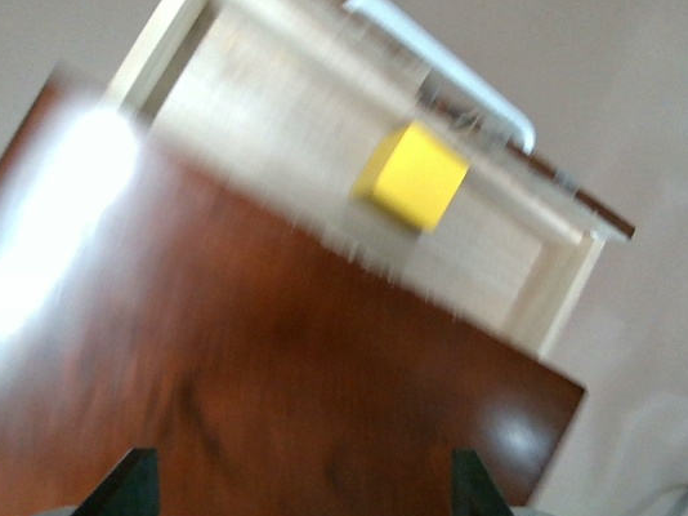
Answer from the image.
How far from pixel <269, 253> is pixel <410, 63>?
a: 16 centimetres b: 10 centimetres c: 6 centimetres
a

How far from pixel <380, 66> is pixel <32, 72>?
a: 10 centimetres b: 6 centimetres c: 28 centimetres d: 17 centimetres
c

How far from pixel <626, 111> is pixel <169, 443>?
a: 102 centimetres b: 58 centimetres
b

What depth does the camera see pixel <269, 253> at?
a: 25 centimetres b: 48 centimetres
a

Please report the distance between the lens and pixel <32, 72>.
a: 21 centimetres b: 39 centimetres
b

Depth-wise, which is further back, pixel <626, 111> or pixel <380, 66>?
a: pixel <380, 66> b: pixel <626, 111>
b

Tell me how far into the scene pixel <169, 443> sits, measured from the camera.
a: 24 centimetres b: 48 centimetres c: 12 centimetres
a

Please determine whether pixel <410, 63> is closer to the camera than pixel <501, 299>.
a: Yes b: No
a

